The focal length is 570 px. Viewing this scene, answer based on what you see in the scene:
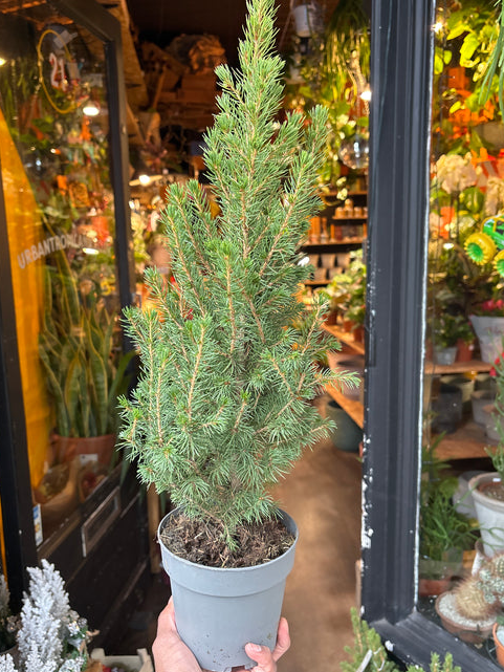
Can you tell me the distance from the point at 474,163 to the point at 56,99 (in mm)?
1490

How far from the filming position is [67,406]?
2124mm

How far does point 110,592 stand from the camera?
2.21 meters

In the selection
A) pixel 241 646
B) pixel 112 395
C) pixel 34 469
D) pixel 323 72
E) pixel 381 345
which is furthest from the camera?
pixel 323 72

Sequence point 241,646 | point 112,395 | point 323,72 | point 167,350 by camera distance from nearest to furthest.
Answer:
1. point 167,350
2. point 241,646
3. point 112,395
4. point 323,72

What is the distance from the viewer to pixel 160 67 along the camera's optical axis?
471cm

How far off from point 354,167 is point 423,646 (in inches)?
87.4

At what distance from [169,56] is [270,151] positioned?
15.0 feet

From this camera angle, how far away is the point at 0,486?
158cm

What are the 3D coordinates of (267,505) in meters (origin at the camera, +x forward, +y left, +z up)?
(0.82, -0.02, -0.24)

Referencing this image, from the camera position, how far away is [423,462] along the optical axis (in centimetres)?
159

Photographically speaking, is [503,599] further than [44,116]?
No

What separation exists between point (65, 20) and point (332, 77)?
1419 mm

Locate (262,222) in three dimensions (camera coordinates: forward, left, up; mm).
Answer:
(747, -14, 148)

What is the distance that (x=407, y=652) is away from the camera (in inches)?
57.8

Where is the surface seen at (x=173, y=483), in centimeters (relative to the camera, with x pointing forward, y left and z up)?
(81, 11, -21)

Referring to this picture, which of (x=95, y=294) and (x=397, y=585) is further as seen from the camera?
(x=95, y=294)

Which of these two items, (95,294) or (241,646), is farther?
(95,294)

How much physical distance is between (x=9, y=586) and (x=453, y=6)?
1982mm

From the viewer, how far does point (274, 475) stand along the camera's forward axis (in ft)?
2.67

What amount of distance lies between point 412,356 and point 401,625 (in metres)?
0.73

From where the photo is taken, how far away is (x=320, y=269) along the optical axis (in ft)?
20.2

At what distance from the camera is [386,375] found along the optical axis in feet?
4.81
